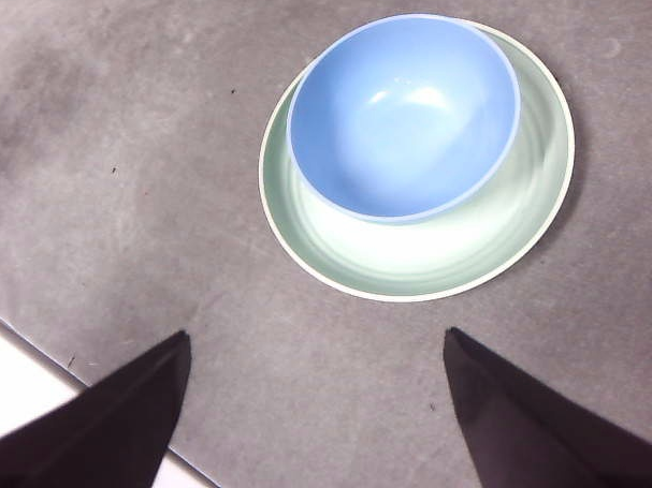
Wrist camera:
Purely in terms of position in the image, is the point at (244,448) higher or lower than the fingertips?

lower

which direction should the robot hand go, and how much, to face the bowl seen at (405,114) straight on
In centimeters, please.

6.4 centimeters to the right, then 2.3 centimeters up

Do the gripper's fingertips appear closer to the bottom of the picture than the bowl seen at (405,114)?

yes

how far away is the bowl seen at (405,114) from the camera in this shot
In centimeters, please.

35.2 centimeters

